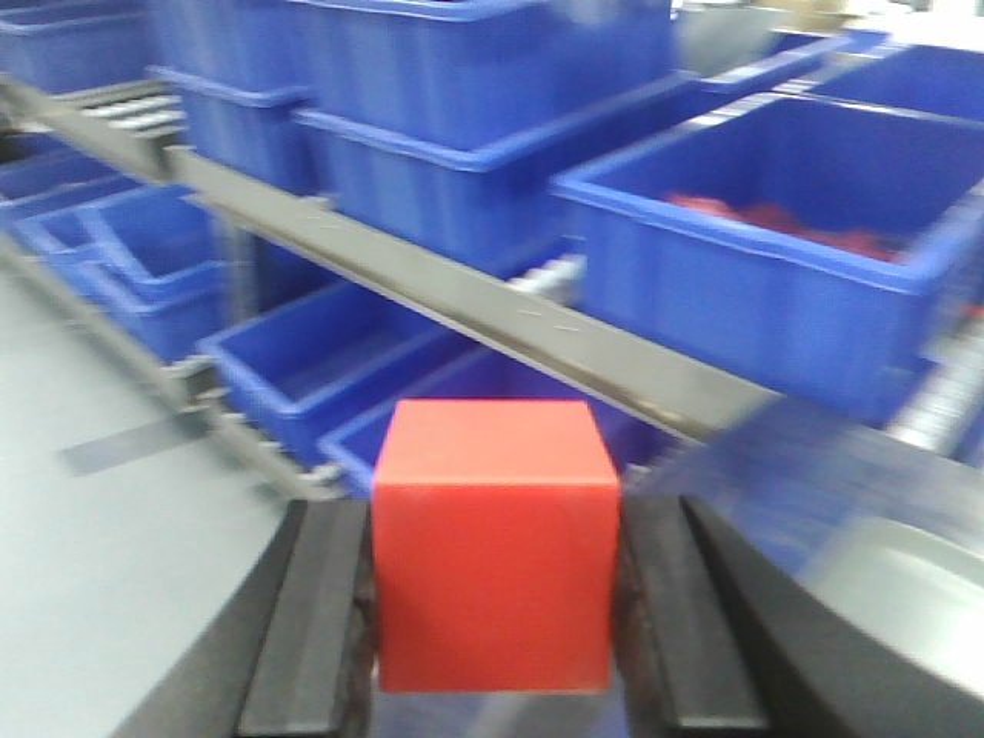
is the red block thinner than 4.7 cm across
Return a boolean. true
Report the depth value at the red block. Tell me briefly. It's about 10.8 cm away.
